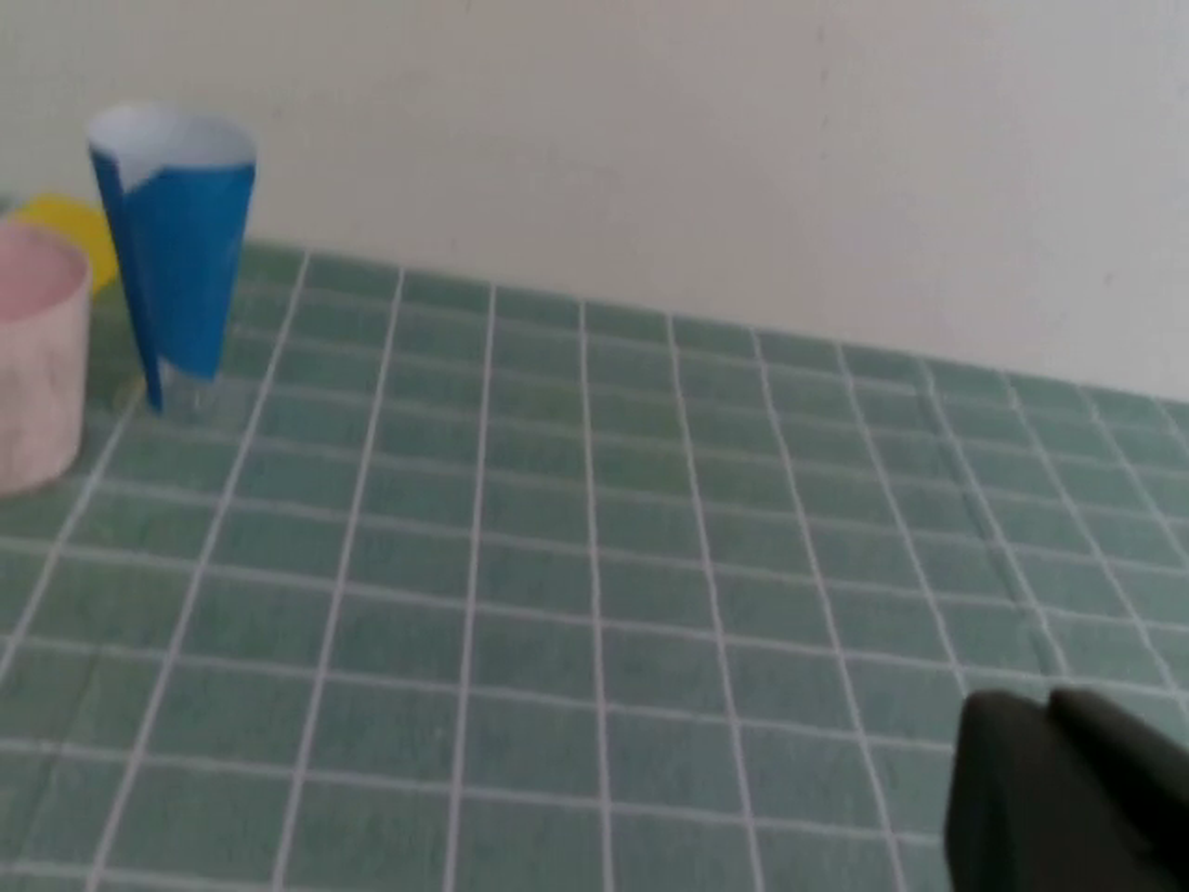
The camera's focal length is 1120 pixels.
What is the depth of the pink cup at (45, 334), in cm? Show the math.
Actual size ≈ 9.5 cm
Edges: (45, 229), (45, 482)
Size in pixels = 482 − 229 = 253 px
Distance = focal length × actual size ÷ size in pixels = 1120 × 9.5 ÷ 253 = 42.1 cm
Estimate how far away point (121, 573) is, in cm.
40.3
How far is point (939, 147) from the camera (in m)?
0.582
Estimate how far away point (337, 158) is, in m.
0.580
